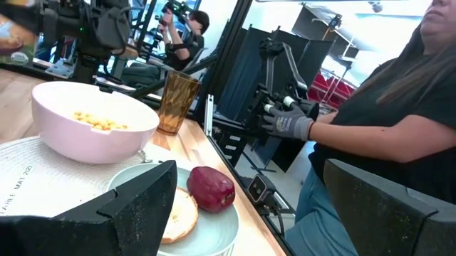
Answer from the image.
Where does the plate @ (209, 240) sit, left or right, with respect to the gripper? Left.
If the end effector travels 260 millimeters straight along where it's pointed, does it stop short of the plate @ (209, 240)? No.
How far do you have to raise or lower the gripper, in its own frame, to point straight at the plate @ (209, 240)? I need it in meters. Down: 0.198 meters.
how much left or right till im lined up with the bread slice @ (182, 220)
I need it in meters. Left: 0.073 meters.
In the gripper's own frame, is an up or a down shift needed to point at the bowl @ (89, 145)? Down.
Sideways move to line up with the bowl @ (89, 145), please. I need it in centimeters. Left: 20.3 centimeters.
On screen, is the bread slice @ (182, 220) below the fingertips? Yes.
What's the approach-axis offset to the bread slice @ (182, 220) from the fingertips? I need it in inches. 5.8 inches.
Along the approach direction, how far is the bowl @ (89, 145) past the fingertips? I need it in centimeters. 19.0 centimeters.
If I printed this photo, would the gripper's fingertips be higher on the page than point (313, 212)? Yes.
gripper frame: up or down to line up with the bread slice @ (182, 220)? Down.
